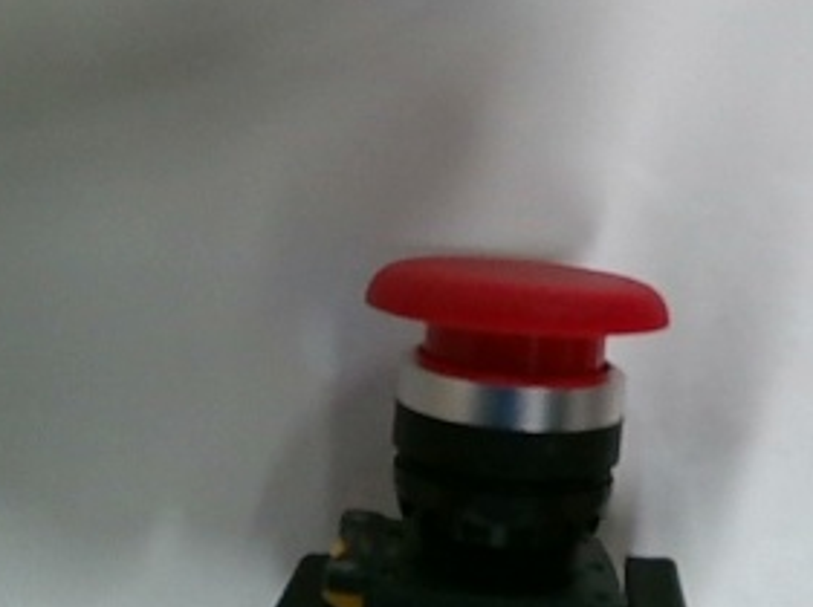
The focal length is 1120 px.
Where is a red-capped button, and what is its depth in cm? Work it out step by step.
Location: (525, 322)
Edge pixels: (378, 309), (632, 332)
Size in pixels = √((632 - 378)² + (332 - 309)²) = 255 px
Actual size ≈ 3.3 cm
Distance = focal length × actual size / size in pixels = 1120 × 3.3 / 255 = 14.5 cm
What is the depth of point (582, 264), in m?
0.178
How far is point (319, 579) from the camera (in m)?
0.149
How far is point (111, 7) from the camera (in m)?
0.170
